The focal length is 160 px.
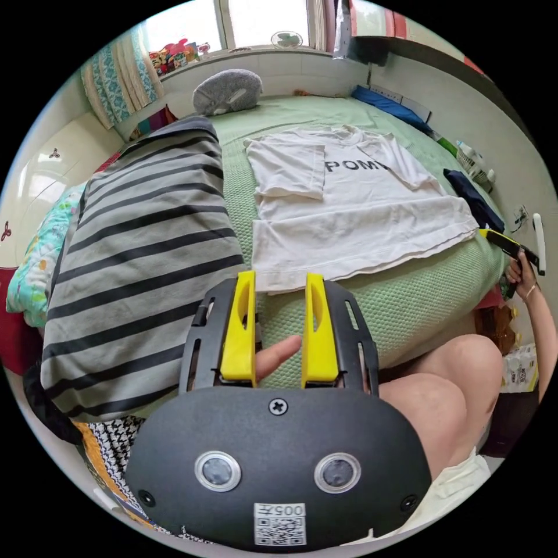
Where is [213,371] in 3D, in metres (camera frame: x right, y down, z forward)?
(-0.029, 0.038, 0.061)

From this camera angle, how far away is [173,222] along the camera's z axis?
0.489 feet

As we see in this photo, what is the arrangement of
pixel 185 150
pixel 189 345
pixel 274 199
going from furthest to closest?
pixel 274 199 → pixel 185 150 → pixel 189 345

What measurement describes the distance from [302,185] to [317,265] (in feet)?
0.53

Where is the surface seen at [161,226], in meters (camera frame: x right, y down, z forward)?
(-0.130, -0.061, 0.143)

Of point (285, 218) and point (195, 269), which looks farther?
point (285, 218)

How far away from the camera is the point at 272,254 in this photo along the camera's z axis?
9.75 inches

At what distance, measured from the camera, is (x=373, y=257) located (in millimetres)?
237

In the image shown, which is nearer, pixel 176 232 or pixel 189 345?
pixel 189 345

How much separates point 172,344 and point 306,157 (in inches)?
17.54

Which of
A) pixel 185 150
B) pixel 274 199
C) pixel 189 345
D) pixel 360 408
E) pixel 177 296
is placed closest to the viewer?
pixel 360 408

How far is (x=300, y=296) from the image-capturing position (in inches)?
9.01

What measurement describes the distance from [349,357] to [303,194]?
284 mm

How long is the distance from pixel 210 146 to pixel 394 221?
1.146 feet

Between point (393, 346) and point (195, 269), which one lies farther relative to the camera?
point (393, 346)

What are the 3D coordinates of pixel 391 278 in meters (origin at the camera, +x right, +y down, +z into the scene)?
(0.175, -0.007, 0.224)

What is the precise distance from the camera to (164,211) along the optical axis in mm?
144

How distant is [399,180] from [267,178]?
326 mm

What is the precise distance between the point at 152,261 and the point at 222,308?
0.373 ft

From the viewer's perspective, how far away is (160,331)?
128mm

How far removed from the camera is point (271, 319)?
225 millimetres

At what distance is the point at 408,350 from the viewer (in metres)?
0.22

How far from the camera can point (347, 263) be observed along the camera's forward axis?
237 mm
